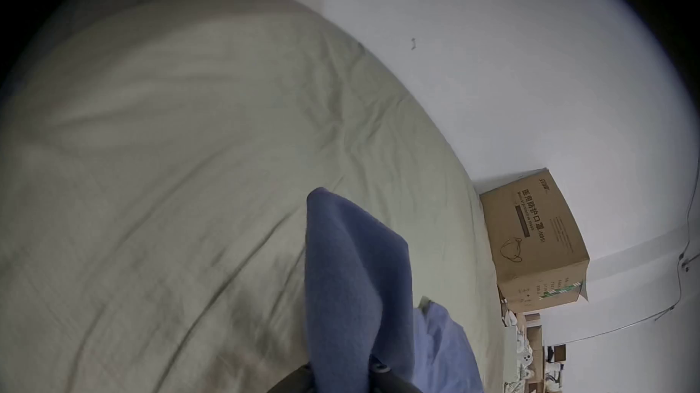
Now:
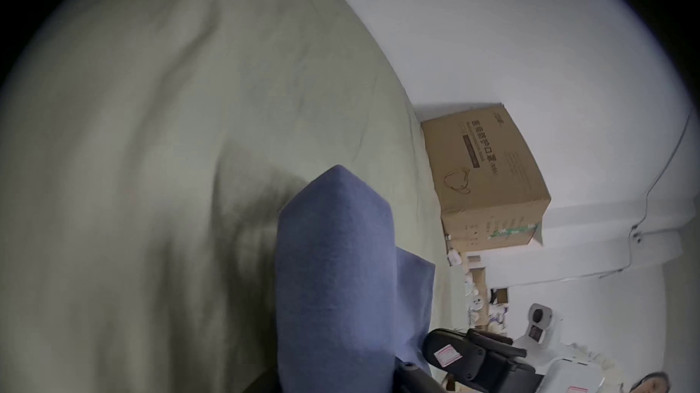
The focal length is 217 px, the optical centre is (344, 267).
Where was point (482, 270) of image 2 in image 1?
[538, 328]
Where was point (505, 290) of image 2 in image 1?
[563, 346]
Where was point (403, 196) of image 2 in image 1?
[464, 282]
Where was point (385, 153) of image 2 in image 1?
[454, 256]
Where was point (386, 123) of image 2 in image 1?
[455, 229]
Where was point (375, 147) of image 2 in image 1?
[449, 257]
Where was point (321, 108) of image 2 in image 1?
[426, 248]
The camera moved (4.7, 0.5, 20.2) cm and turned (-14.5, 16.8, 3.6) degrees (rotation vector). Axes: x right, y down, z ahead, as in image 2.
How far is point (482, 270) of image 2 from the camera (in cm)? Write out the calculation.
Match in image 1: (538, 328)
Lens distortion: too large to triangulate
Estimated depth ~ 163.0 cm
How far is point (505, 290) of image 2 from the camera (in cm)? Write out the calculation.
Match in image 1: (563, 346)
Lens distortion: too large to triangulate
Estimated depth ~ 244.6 cm
